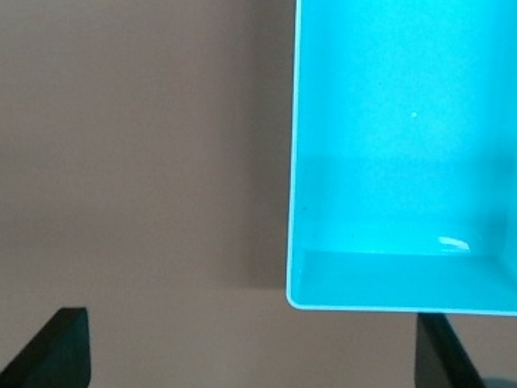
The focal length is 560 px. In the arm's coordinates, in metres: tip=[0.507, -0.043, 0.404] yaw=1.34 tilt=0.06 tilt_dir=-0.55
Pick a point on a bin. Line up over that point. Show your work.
Bin: at (313, 133)
Going straight down, the gripper lands at: (287, 108)
Error right in the image ≈ 0.025 m
Error up in the image ≈ -0.024 m
Image right, in the arm's axes = (cos(yaw), sin(yaw)) = (cos(1.34), sin(1.34)) = (0.229, 0.973)
Image up, in the arm's axes = (-sin(yaw), cos(yaw)) = (-0.973, 0.229)
Move = error right · image right + error up · image up = 0.025 · (0.229, 0.973) + (-0.024) · (-0.973, 0.229) = (0.029, 0.019) m
Target = tip + move = (0.507, -0.043) + (0.029, 0.019) = (0.536, -0.024) m
Distance to move = √(0.029² + 0.019²) = 0.035 m
Lined up already (within 0.02 m)? 0.035 ≥ 0.02, so no
